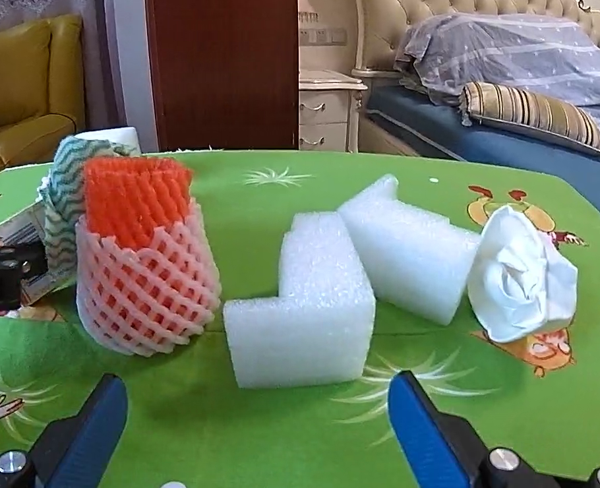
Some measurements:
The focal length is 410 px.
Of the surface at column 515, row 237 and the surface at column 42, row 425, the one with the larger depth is the surface at column 515, row 237.
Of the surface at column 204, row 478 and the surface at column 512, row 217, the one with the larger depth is the surface at column 512, row 217.
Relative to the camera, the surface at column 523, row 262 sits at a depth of 18.8 centimeters.
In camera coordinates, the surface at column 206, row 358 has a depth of 20.1 centimeters.
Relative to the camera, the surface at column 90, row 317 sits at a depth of 18.0 centimeters.
